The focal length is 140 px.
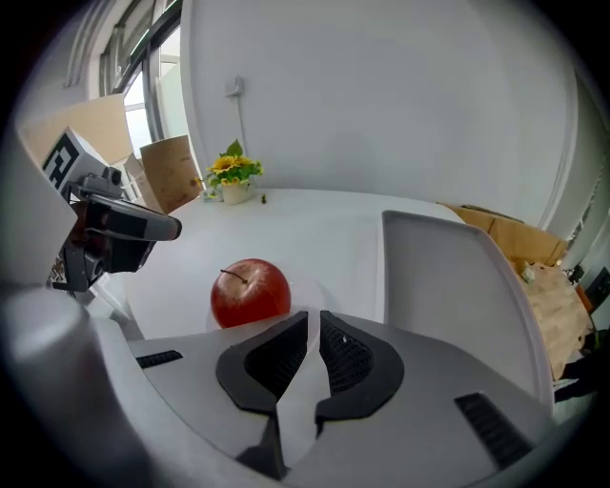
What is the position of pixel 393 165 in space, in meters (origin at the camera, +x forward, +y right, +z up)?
(0.489, 0.335, 0.308)

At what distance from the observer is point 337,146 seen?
0.51 metres

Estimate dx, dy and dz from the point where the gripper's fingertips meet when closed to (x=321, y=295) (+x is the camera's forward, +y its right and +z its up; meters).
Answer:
(0.074, 0.023, -0.017)

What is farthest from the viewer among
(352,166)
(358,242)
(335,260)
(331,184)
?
(331,184)

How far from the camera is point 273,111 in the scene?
472 mm

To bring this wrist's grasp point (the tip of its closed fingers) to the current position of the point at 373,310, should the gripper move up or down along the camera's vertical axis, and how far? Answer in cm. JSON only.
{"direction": "down", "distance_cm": 2.9}

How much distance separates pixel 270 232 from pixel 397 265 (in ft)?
0.85

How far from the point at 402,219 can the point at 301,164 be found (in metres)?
0.49

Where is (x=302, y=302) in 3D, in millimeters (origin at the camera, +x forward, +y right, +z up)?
(175, -9, -77)

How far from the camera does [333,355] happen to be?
3.07 inches

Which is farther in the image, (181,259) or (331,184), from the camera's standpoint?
(331,184)

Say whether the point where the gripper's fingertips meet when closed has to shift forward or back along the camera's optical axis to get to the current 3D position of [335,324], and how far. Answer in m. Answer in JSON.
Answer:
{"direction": "back", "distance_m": 0.023}

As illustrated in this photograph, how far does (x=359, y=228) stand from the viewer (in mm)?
301

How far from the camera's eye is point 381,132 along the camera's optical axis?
1.414 ft

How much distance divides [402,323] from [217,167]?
594mm

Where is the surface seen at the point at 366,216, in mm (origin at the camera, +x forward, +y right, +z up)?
(338, 141, 63)

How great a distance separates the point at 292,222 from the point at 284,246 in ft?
0.29

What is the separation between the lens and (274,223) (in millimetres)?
346

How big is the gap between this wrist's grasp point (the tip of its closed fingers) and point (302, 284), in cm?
9.2

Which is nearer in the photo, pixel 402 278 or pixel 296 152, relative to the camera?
pixel 402 278

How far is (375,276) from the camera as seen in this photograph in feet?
0.64

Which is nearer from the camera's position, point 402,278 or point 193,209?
point 402,278

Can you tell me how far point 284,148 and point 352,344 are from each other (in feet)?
2.29

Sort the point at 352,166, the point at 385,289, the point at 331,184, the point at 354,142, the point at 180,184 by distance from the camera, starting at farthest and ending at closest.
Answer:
1. the point at 180,184
2. the point at 331,184
3. the point at 352,166
4. the point at 354,142
5. the point at 385,289

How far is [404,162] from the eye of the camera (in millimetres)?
468

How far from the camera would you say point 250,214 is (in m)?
0.40
